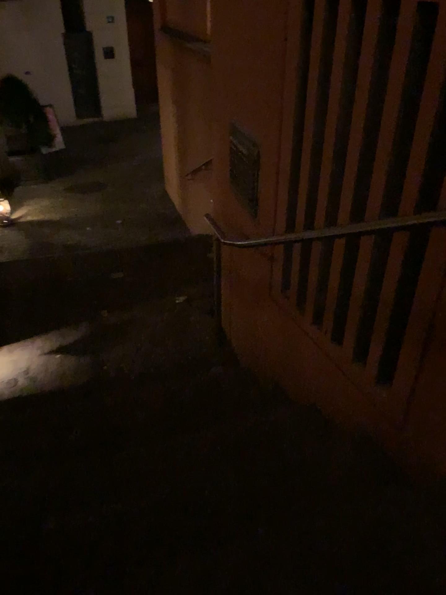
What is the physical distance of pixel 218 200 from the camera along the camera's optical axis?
281 cm

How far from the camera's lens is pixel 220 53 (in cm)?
253

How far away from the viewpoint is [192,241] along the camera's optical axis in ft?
16.0

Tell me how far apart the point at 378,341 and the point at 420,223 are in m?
0.48

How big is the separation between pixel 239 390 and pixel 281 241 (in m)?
0.86

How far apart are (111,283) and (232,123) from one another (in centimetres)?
203

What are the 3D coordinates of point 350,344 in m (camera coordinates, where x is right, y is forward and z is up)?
(0.47, 1.79, -0.19)

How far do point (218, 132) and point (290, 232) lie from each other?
975 millimetres

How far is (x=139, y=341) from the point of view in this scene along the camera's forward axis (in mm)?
3375

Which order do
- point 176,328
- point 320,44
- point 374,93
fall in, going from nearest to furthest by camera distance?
point 374,93 < point 320,44 < point 176,328

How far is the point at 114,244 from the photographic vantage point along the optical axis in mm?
4746

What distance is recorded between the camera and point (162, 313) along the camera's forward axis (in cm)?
367

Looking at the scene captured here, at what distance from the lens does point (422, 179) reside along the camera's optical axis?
51.0 inches

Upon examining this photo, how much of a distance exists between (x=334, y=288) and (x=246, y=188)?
32.1 inches

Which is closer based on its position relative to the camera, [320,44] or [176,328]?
[320,44]

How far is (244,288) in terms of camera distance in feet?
8.59

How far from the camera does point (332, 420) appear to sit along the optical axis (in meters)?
1.97

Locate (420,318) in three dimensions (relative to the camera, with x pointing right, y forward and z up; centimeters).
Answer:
(56, 140, -8)

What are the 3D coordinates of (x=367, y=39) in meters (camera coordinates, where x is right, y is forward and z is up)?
(0.42, 1.42, 0.73)

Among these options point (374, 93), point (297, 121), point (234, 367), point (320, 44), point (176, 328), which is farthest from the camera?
point (176, 328)

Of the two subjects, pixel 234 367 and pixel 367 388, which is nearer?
pixel 367 388

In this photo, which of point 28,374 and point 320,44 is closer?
point 320,44

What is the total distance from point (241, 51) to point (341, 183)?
3.19ft
